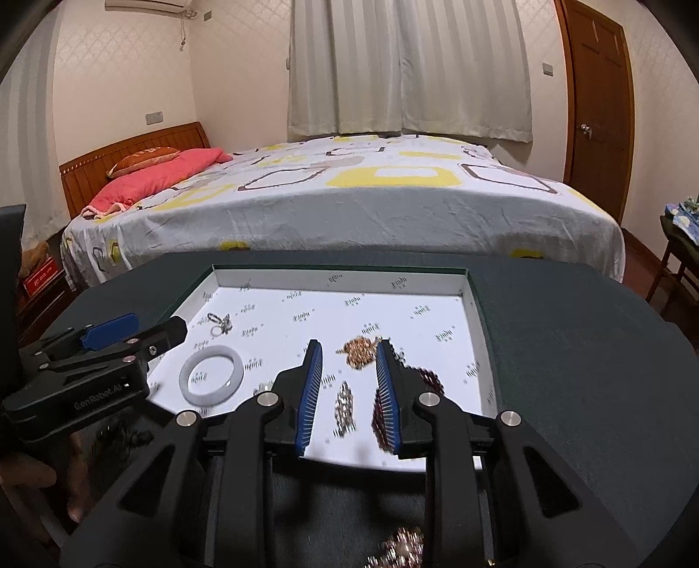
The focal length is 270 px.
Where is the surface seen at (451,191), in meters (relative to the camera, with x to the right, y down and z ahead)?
(0.169, -0.149, 0.407)

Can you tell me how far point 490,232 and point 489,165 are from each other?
397mm

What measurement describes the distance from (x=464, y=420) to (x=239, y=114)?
2276 mm

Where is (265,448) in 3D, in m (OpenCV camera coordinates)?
(-0.023, 0.046, 0.062)

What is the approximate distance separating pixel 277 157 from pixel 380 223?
0.875m

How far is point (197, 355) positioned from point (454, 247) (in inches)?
16.05

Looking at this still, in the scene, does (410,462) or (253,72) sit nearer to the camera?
(410,462)

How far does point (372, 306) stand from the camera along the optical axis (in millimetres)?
291

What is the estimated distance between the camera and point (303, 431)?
7.3cm

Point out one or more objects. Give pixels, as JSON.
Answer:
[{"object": "gold chain", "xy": [360, 348]}, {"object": "pearl brooch", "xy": [400, 550]}, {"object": "bangle", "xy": [211, 379]}]

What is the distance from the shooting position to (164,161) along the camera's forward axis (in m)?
1.120

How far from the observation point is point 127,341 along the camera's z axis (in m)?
0.108

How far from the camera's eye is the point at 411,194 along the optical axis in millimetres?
424

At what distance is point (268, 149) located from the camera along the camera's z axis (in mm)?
1586

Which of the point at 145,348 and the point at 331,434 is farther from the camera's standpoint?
the point at 331,434

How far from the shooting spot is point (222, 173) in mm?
983

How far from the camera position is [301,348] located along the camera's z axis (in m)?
0.249
